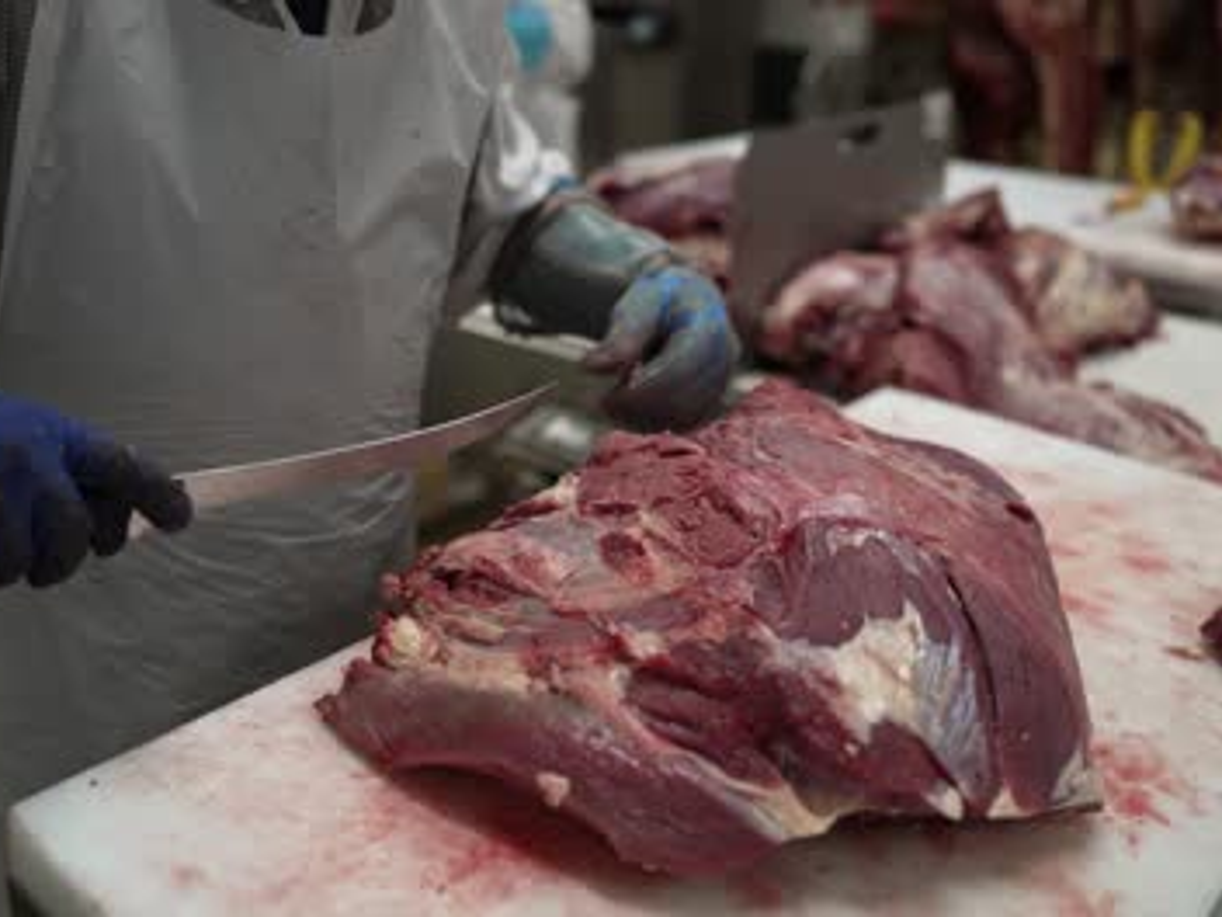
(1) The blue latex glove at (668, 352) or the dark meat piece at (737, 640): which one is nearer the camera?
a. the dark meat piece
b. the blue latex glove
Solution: a
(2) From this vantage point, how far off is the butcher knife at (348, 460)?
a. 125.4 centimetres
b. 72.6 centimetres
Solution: a
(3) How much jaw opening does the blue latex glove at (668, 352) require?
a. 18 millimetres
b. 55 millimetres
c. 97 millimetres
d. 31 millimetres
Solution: c
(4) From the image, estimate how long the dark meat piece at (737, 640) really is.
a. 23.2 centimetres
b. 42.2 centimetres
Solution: b
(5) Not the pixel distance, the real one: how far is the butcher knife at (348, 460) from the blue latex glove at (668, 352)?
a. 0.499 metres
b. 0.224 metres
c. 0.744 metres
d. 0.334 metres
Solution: d
